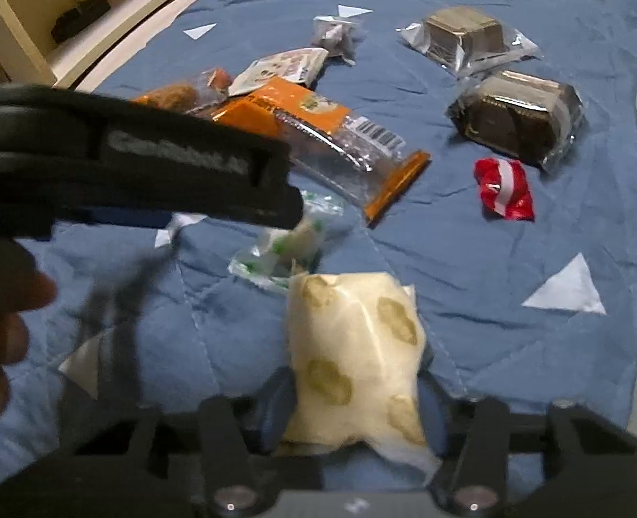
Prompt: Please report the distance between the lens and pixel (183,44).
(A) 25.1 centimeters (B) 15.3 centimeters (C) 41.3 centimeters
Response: (C) 41.3 centimeters

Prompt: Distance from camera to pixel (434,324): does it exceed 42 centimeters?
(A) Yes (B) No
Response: (B) No

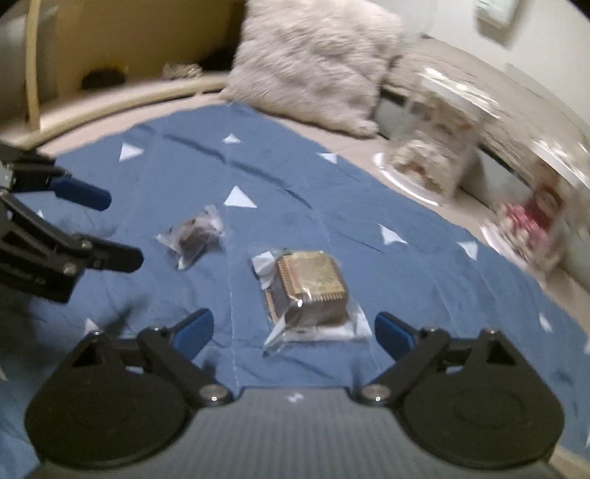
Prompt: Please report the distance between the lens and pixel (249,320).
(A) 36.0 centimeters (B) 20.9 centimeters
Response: (B) 20.9 centimeters

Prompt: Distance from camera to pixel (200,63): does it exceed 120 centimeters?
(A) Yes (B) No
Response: (B) No

